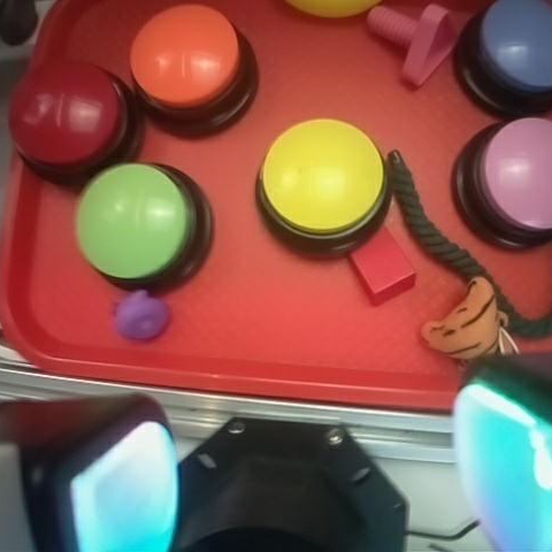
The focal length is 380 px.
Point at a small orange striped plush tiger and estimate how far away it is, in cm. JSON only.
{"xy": [472, 332], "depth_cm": 21.4}
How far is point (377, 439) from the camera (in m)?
0.243
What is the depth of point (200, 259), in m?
0.246
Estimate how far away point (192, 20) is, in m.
0.228
